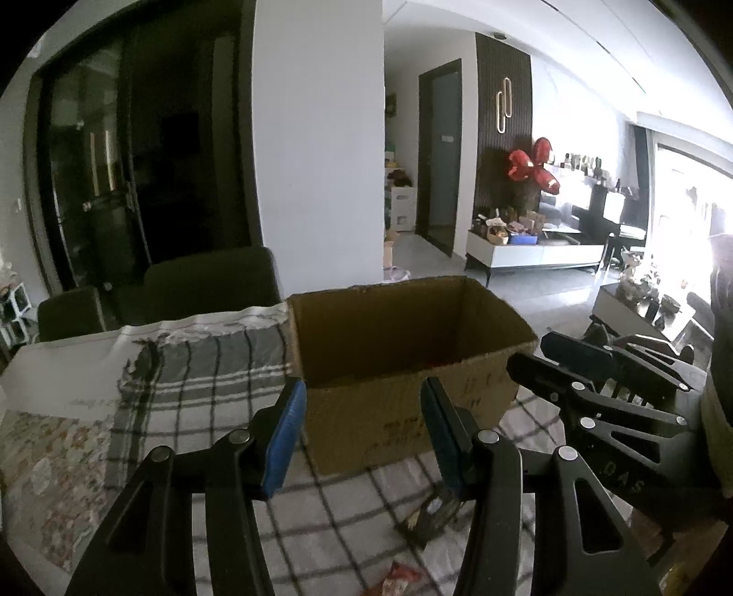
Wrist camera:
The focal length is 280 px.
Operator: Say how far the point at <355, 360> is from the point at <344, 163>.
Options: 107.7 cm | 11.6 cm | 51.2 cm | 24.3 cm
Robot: 107.7 cm
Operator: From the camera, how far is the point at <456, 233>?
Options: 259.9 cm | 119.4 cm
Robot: 259.9 cm
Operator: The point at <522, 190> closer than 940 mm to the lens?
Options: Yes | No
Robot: No
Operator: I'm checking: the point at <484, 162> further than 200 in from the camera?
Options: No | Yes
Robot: No
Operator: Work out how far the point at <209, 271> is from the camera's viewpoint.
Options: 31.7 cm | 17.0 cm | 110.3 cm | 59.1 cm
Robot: 59.1 cm
